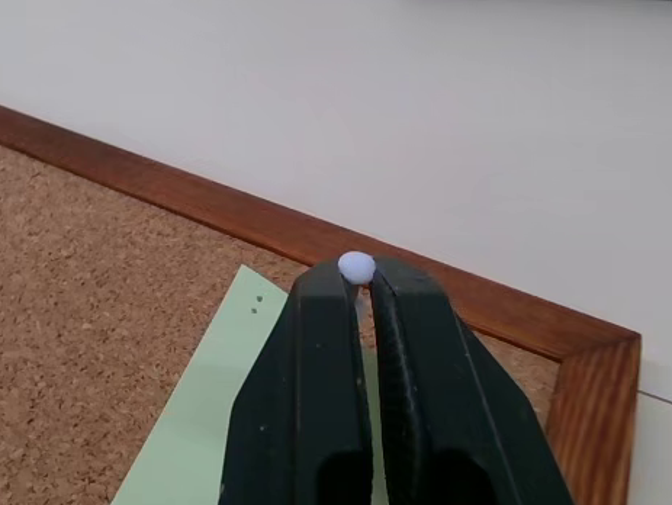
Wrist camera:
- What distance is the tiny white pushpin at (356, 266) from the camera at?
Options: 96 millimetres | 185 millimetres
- 96 millimetres
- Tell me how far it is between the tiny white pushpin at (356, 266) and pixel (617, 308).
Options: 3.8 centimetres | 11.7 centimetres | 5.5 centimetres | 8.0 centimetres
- 11.7 centimetres
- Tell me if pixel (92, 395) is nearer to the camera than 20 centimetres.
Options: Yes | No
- Yes
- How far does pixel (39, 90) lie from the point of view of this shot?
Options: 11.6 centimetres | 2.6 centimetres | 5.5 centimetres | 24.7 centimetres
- 24.7 centimetres
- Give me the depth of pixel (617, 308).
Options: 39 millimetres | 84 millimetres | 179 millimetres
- 179 millimetres
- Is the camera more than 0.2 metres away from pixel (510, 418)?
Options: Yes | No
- No
